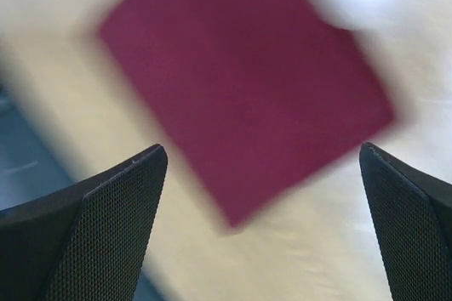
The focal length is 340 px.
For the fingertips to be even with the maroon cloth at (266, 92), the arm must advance 13.2 centimeters.
